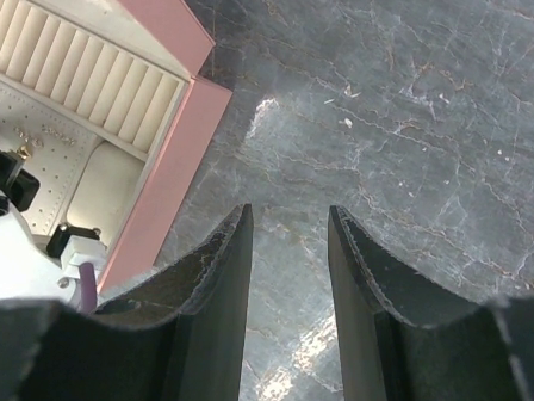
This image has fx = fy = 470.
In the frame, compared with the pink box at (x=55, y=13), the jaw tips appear lower.
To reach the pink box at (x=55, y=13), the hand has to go left.
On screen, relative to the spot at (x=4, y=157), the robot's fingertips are lower.
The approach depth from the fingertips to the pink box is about 21.8 centimeters.
